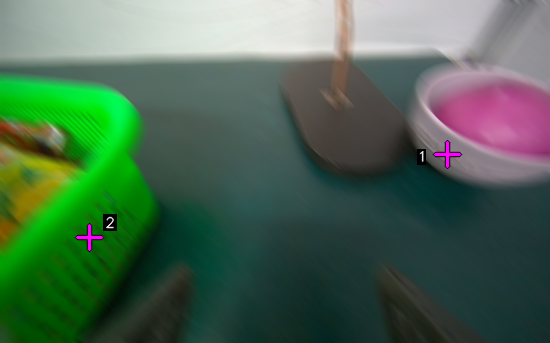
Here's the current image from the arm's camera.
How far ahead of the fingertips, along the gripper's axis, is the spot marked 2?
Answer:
2.8 cm
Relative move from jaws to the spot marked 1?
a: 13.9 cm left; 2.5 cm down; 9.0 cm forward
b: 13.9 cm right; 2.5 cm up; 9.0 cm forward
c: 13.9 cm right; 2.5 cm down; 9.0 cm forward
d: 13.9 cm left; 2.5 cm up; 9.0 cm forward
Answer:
b
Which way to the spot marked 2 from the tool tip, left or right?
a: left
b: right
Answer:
a
